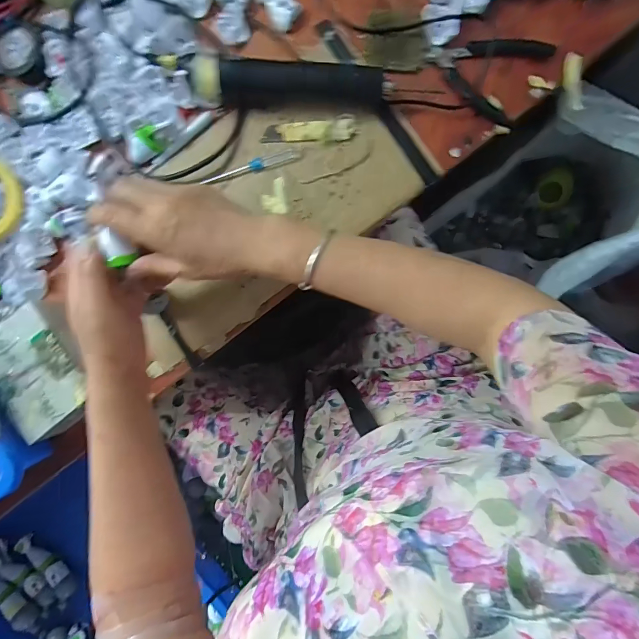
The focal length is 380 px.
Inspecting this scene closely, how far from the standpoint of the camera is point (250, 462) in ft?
1.558

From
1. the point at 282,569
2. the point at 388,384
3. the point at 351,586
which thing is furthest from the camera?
the point at 388,384

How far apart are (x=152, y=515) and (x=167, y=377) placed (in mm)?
149

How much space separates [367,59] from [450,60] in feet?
0.273

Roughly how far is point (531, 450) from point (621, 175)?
73.6 cm

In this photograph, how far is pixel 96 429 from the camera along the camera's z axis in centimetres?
31.5

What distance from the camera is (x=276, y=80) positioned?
400mm

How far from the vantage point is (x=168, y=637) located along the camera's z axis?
0.959 ft

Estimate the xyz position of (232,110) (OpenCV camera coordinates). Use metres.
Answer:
(-0.094, -0.227, 0.411)

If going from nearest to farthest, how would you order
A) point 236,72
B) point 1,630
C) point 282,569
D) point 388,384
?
point 282,569
point 236,72
point 388,384
point 1,630

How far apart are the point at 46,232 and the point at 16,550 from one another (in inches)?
23.90

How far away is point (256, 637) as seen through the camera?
0.647 ft

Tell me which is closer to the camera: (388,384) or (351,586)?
(351,586)

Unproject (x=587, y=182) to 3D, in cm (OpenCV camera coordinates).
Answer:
(51.7, -26.4, 72.8)

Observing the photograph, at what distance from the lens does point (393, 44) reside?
39.4cm

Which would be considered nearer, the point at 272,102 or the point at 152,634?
the point at 152,634

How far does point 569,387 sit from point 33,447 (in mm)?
496

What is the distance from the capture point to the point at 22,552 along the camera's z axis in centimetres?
66.2

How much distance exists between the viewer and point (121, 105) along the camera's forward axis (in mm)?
418

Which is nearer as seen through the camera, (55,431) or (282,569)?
(282,569)

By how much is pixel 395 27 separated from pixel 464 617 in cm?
48.5

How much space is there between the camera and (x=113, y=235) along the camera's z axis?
32.3 centimetres

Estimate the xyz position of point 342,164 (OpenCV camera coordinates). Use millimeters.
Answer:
(25, -164, 398)
